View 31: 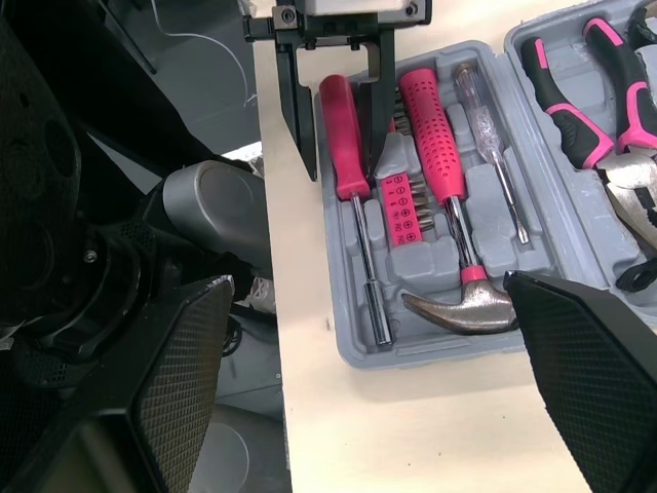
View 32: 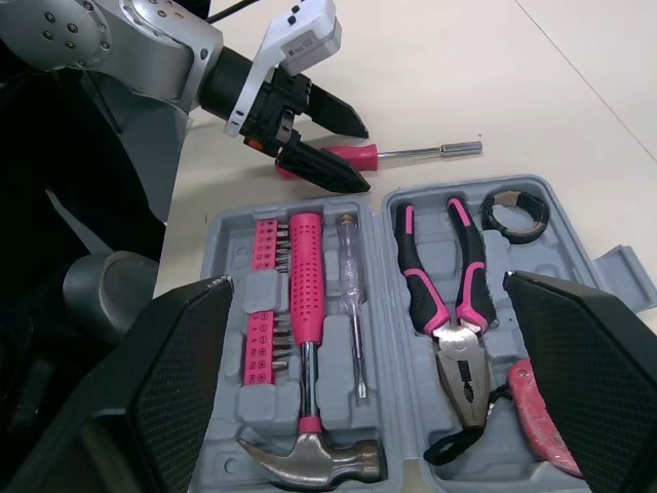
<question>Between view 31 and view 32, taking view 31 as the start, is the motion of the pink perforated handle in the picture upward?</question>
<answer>no</answer>
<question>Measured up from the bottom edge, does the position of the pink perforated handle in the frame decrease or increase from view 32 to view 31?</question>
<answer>increase</answer>
